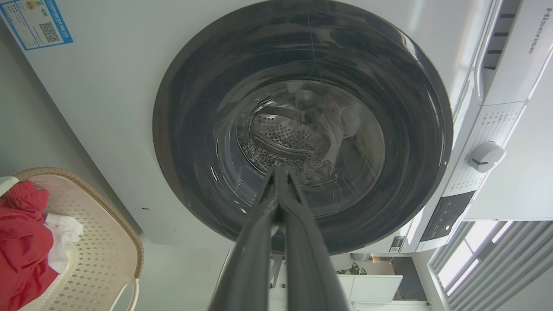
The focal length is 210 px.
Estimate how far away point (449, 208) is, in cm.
47.5
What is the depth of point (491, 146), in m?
0.373
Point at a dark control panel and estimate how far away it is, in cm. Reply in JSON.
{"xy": [447, 214], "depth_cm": 48.6}
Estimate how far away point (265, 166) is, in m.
0.462
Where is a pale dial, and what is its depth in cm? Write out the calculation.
Position in the image: (485, 156)
Edge pixels: (473, 168), (497, 144)
Span in the image = sqrt((497 - 473)^2 + (168 - 144)^2) = 34 px
Real span: about 5.8 cm
Depth = focal length * real span / span in the image = 210 * 5.8 / 34 = 35.8 cm
